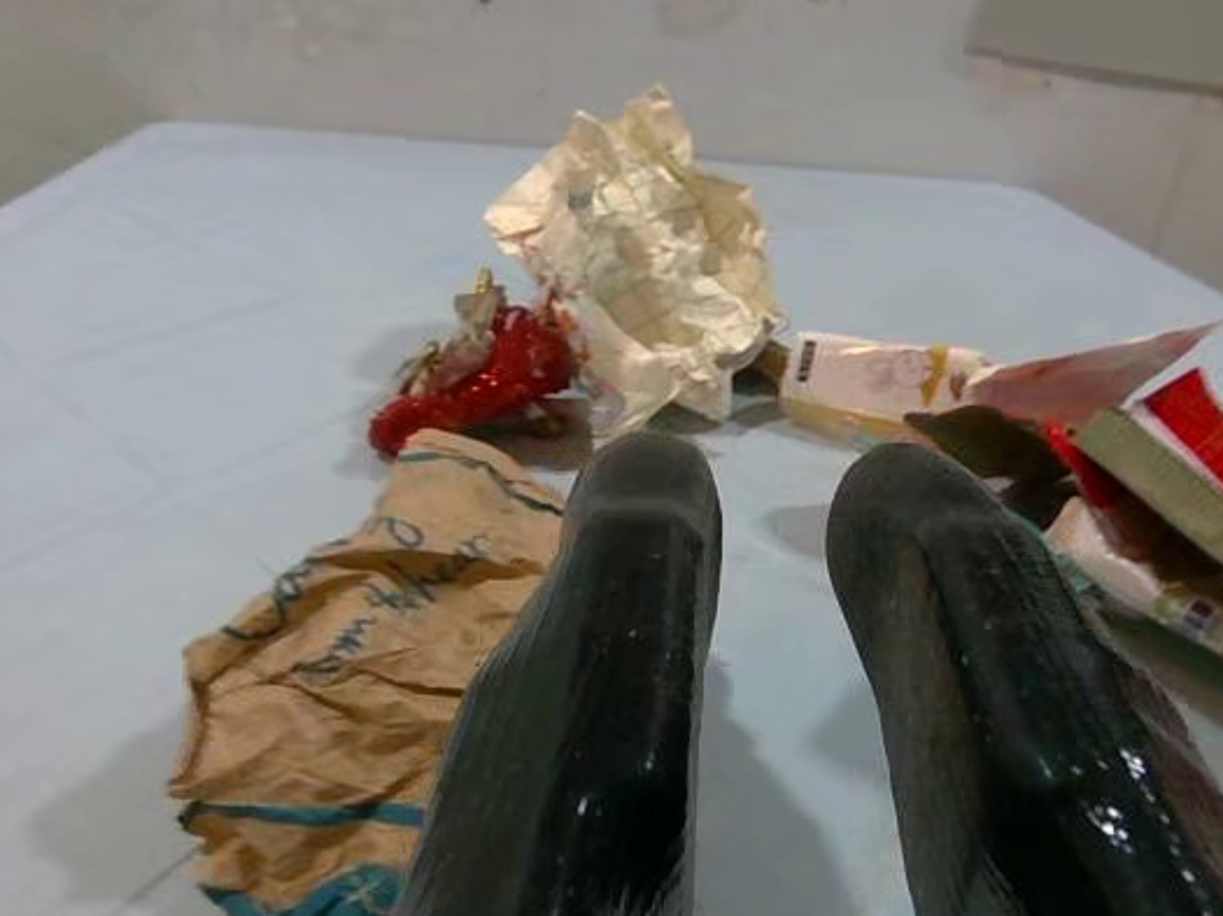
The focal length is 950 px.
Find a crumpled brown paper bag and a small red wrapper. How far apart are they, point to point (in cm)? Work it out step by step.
Crumpled brown paper bag: pixel (343, 672), depth ≈ 17.4 cm
Small red wrapper: pixel (478, 381), depth ≈ 30.8 cm
Difference in the image plane ≈ 5.8 cm
Depth difference = 30.8 - 17.4 = 13.4 cm
Total distance = sqrt(difference in the image plane^2 + depth difference^2) = sqrt(5.8^2 + 13.4^2) = 14.6 cm
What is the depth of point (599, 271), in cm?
35.2
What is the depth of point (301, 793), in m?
0.166
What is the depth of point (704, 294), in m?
0.374
